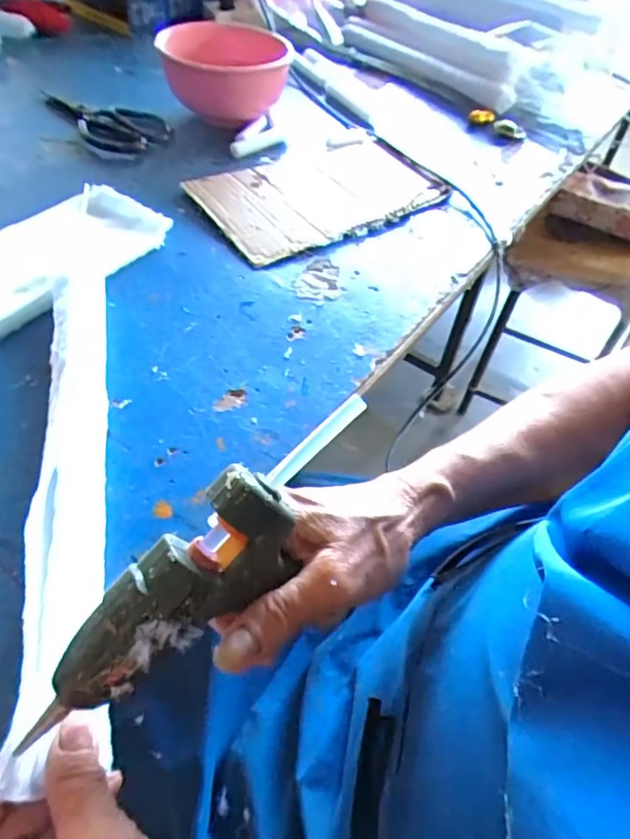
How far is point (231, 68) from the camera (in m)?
0.602
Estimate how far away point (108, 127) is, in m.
0.632
